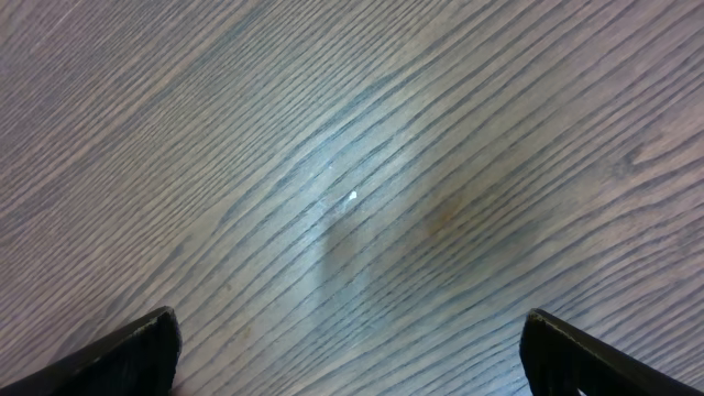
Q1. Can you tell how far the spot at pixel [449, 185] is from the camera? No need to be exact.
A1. 21 centimetres

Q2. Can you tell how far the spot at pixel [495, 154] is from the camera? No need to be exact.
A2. 20 centimetres

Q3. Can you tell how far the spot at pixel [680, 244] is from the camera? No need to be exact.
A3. 19 centimetres

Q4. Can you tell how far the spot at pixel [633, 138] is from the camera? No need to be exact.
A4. 19 centimetres

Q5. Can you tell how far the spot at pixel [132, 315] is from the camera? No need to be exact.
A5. 24 centimetres

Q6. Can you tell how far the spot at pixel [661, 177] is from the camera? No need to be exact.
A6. 19 centimetres

